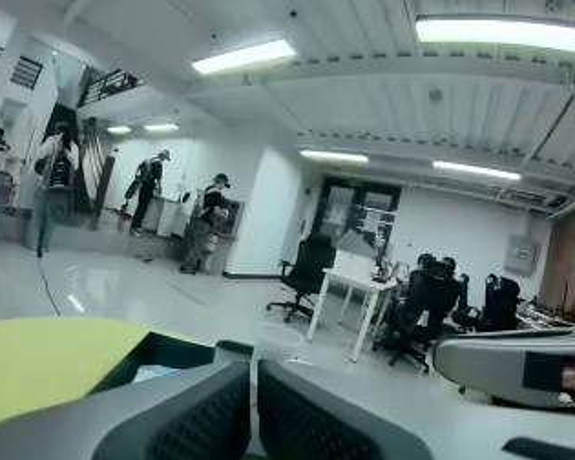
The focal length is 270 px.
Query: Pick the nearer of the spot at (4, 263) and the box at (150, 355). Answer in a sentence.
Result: Looking at the spot at (4, 263) and the box at (150, 355), the camera sits closer to the box at (150, 355).
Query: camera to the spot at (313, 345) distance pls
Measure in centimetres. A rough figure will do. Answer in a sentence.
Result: Looking through the camera, the spot at (313, 345) is about 278 centimetres away.
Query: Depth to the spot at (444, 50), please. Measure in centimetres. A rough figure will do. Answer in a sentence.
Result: The spot at (444, 50) appears at a camera distance of 217 centimetres.
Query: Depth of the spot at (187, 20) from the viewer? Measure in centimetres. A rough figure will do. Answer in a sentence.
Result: From the look of it, the spot at (187, 20) is 246 centimetres from the camera.
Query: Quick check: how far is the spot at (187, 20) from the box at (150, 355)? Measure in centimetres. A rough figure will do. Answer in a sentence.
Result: Measured point to point, the spot at (187, 20) and the box at (150, 355) are 334 centimetres apart.
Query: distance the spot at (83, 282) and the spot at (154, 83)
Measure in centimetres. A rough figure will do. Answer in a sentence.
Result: As the crow flies, the spot at (83, 282) to the spot at (154, 83) is 304 centimetres.
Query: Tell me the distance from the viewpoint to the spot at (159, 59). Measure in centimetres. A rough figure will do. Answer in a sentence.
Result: From the viewpoint of this photo, the spot at (159, 59) is 334 centimetres away.
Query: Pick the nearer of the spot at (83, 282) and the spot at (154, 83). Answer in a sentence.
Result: Depth-wise, of the spot at (83, 282) and the spot at (154, 83), the nearer is the spot at (83, 282).
